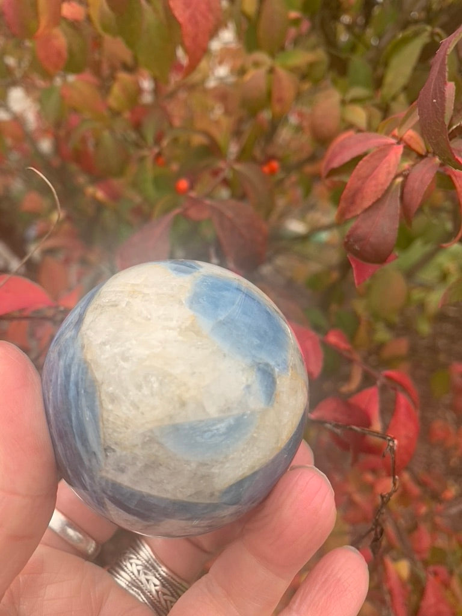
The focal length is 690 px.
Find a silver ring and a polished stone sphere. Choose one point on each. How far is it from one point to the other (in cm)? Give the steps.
Silver ring: at (74, 535), depth ≈ 18.9 cm
Polished stone sphere: at (174, 397), depth ≈ 12.6 cm
Gap across the image ≈ 5.6 cm
Depth gap = 18.9 - 12.6 = 6.3 cm
Total distance = √(gap across the image² + depth gap²) = √(5.6² + 6.3²) = 8.4 cm
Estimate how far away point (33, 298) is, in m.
0.168
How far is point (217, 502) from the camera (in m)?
0.132
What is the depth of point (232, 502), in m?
0.134
